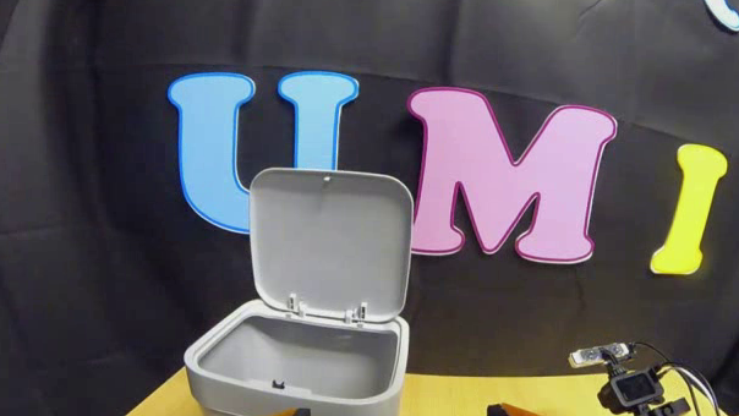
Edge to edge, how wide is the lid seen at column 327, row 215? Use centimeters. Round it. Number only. 19
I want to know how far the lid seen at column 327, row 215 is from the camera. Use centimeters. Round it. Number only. 43
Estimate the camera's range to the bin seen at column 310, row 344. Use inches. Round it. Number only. 19
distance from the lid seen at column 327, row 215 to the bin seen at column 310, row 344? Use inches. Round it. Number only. 8
